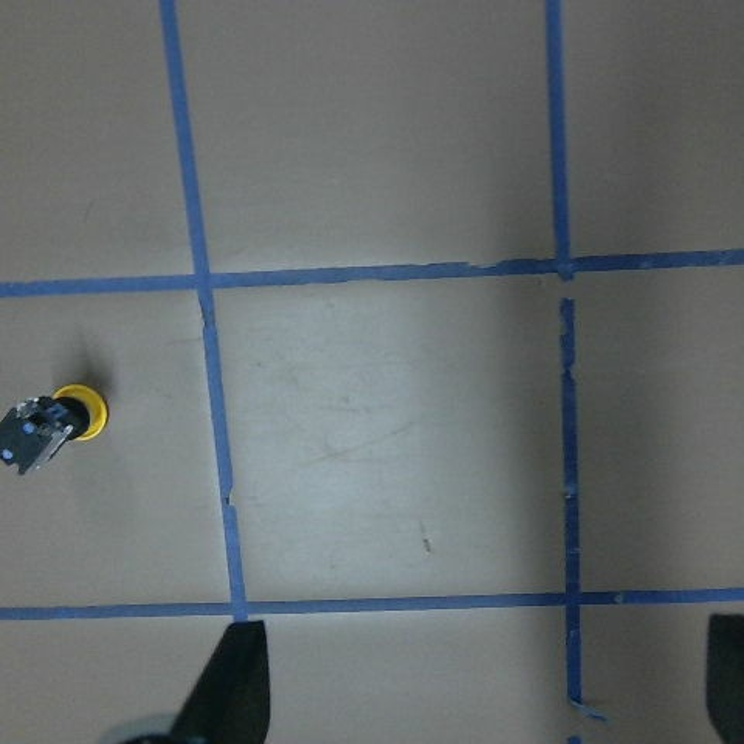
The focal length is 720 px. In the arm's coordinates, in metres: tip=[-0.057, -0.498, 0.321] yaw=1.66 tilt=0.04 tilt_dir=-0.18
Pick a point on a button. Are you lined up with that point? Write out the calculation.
Button: pixel (39, 428)
Spot straight below the gripper: (452, 384)
Gap right in the picture ≈ -0.246 m
Gap up in the picture ≈ -0.008 m
Picture right, in the arm's axes = (cos(yaw), sin(yaw)) = (cos(1.66), sin(1.66)) = (-0.089, 0.996)
Picture up, in the arm's axes = (-sin(yaw), cos(yaw)) = (-0.996, -0.089)
Move = gap right × picture right + gap up × picture up = -0.246 × (-0.089, 0.996) + (-0.008) × (-0.996, -0.089) = (0.030, -0.244) m
Target = tip + move = (-0.057, -0.498) + (0.030, -0.244) = (-0.027, -0.742) m
Distance to move = √(0.030² + (-0.244)²) = 0.246 m
Lined up (within 0.02 m)? 0.246 ≥ 0.02, so no
